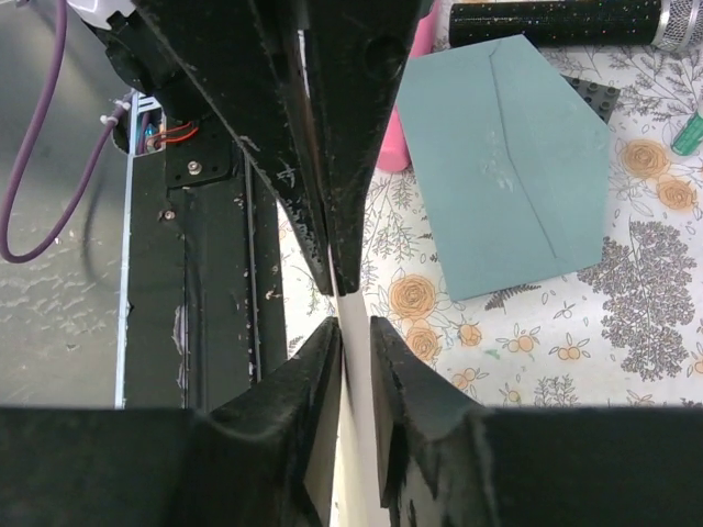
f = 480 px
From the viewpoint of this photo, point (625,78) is 0.441m away.
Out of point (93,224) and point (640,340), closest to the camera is point (640,340).
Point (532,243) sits 0.394m from the camera.
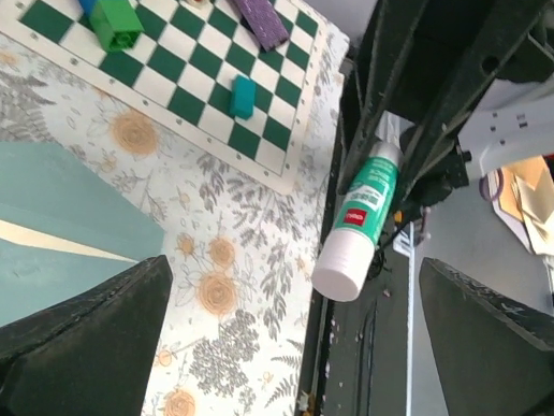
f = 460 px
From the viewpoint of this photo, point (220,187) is 0.488m away.
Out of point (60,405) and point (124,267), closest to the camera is point (60,405).
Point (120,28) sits 0.447m from the camera.
